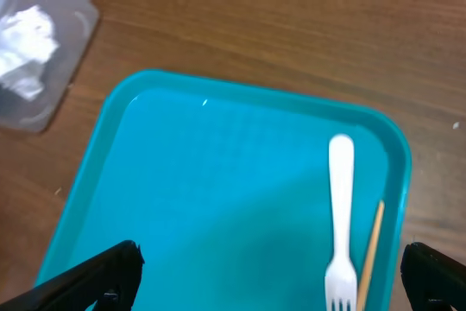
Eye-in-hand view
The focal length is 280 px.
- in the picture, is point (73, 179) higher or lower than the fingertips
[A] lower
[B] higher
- B
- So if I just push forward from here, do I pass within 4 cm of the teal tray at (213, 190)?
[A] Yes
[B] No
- B
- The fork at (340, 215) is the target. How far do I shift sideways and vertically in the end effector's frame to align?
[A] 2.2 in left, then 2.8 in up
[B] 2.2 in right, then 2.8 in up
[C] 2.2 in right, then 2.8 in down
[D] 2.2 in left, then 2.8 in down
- C
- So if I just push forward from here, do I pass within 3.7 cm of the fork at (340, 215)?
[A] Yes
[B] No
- B
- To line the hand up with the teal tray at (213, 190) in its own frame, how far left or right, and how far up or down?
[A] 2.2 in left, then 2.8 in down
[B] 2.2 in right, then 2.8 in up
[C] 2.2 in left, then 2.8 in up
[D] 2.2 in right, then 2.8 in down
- A
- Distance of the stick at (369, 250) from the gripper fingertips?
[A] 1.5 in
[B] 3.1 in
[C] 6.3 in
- C
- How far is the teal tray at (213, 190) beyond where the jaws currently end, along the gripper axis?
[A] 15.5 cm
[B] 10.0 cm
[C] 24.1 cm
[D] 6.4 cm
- A
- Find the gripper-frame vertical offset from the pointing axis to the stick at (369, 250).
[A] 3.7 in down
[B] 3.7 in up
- A
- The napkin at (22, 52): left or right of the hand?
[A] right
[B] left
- B
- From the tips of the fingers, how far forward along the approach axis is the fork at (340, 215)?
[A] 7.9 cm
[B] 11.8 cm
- B
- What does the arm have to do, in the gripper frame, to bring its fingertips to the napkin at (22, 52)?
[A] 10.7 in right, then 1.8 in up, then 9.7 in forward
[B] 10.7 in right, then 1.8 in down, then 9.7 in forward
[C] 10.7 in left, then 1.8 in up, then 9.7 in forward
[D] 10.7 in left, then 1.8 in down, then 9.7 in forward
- C
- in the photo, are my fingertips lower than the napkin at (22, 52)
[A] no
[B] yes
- B
